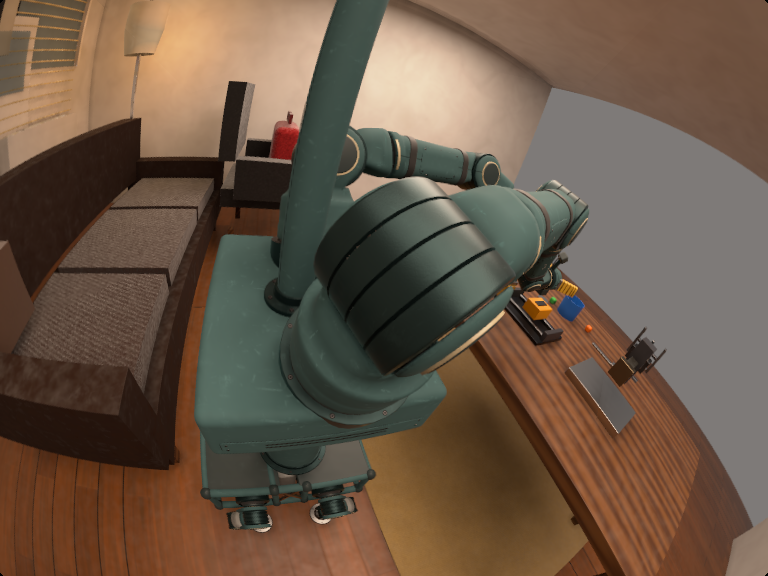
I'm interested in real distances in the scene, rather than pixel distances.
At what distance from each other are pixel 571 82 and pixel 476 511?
15.027 ft

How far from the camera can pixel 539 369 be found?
764 millimetres

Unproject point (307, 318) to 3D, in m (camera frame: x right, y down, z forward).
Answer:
(-0.063, 0.025, 0.231)

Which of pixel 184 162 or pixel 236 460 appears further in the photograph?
pixel 184 162

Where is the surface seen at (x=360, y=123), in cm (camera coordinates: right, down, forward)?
(-26.4, -184.8, 286.8)

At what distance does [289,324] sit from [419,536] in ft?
3.990

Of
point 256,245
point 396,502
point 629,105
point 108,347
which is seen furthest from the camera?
point 629,105

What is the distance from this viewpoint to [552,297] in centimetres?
115.2

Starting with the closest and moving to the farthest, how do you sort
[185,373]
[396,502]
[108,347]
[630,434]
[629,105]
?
[630,434], [108,347], [396,502], [185,373], [629,105]

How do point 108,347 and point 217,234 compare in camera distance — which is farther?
point 217,234

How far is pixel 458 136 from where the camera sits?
333.1 centimetres

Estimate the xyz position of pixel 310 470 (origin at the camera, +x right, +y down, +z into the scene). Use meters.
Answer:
(-0.200, 0.497, 0.658)

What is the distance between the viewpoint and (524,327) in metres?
0.904

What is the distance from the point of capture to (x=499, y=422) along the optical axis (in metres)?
1.535

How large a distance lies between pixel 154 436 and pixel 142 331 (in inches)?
15.29

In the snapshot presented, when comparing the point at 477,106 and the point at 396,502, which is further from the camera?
the point at 477,106

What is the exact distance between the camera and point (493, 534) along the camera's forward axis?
0.943m

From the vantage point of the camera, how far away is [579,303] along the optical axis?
1098mm

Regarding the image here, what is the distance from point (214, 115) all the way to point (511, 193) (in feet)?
10.573

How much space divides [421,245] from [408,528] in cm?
131.6

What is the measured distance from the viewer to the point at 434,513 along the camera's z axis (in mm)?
1012

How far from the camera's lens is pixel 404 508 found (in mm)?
1010

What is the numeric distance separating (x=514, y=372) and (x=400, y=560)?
3.044ft
